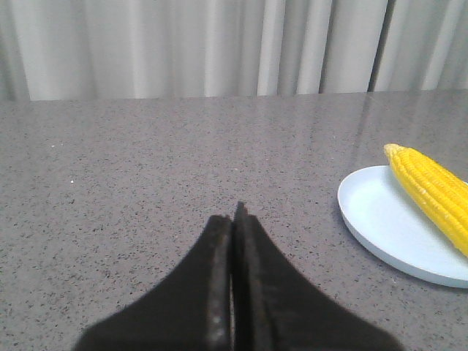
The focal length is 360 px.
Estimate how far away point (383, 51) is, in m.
0.742
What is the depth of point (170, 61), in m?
0.675
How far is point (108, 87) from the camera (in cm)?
67.8
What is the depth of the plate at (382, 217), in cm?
37.7
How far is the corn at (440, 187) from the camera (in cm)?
38.3
